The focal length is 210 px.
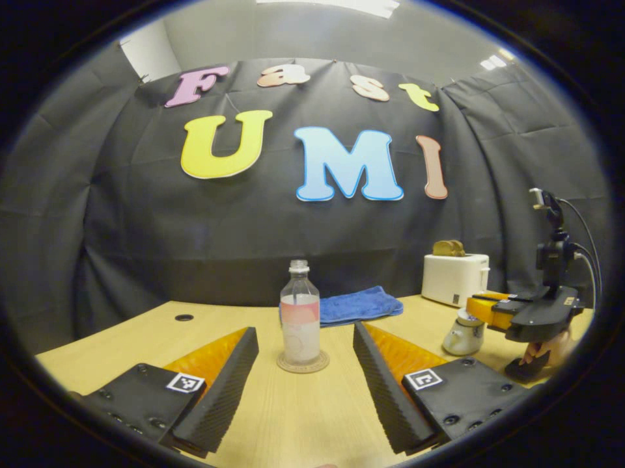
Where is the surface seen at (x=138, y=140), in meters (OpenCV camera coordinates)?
(-0.752, -0.480, 0.581)

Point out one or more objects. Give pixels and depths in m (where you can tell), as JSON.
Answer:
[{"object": "clear water bottle", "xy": [300, 324]}, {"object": "small white teapot", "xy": [461, 335], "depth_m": 0.248}, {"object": "white toaster", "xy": [455, 278], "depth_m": 0.510}, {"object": "folded blue towel", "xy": [359, 303], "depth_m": 0.586}, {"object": "round coaster", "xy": [303, 368], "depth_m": 0.300}, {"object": "wooden table", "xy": [286, 416]}]

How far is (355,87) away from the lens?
75.1 centimetres

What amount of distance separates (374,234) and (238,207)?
471 mm

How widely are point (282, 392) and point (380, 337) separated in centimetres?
24.7

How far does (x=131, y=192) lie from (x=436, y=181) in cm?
125.2

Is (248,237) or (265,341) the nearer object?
(265,341)

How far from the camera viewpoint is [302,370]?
0.296 meters

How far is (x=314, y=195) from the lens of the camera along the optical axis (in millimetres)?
676

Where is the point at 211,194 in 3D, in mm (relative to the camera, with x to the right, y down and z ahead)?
(-340, -154, 632)

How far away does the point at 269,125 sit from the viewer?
0.679m

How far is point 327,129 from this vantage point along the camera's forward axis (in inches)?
27.94

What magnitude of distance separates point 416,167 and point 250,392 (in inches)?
37.46

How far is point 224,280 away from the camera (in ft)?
2.086

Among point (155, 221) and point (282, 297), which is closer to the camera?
point (282, 297)

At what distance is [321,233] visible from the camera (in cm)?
67.4

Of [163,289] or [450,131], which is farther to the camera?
[450,131]

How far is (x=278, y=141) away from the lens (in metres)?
0.680
